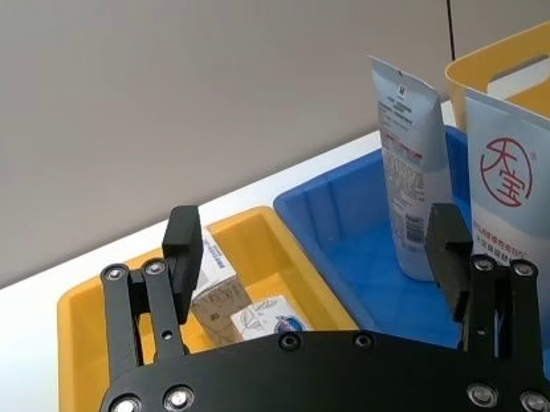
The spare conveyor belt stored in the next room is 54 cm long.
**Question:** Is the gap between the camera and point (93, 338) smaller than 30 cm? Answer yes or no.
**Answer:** No.

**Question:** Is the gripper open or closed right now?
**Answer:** It's open

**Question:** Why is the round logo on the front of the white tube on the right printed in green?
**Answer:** The round logo on that tube is actually red, not green.

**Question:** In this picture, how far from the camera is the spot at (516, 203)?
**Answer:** 27.4 cm.

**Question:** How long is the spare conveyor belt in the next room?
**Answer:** 54 cm

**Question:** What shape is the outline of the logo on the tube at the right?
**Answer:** Roughly circular

